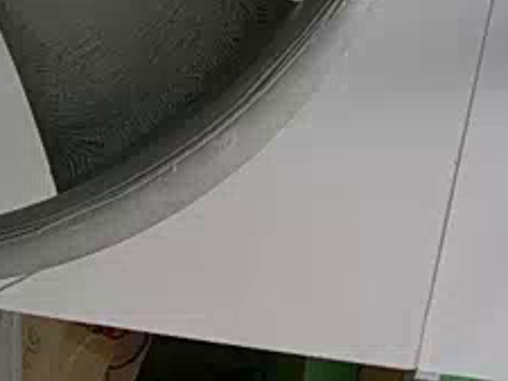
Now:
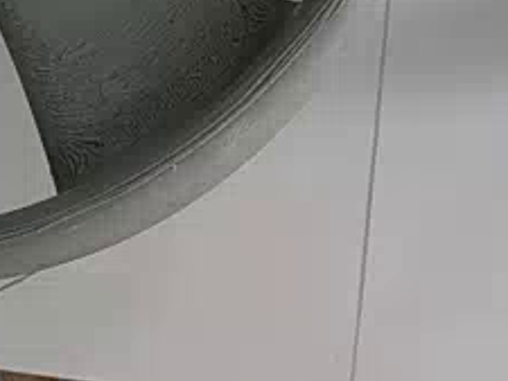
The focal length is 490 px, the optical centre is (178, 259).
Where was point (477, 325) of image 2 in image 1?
out of view
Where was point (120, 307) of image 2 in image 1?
[214, 268]
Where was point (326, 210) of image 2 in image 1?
[413, 190]
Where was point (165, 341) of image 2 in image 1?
[254, 301]
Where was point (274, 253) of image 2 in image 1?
[363, 226]
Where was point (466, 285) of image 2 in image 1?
out of view
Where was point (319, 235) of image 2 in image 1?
[405, 212]
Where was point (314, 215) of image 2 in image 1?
[403, 193]
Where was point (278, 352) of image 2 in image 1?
[357, 314]
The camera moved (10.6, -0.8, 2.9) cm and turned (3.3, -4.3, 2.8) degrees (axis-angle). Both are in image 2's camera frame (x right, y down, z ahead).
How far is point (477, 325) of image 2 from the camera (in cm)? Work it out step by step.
Match in image 1: out of view, so can't triangulate
Depth by eye ≈ 32.4 cm
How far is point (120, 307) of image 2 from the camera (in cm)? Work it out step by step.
Match in image 1: (214, 268)
Lens distortion: small
Corrected for the turn = (214, 268) rotated by (-3.3, 4.3, -2.8) degrees = (252, 294)
Disparity in x = 252 - 120 = 132 px
Pixels from centre = 252 - 178 = 74 px
Depth = (focal length × move right - pixels from centre × move ahead) / disparity = (490 × 10.6 - 74 × 2.9) / 132 = (5194 - 214.6) / 132 = 4979.4 / 132 = 37.7 cm
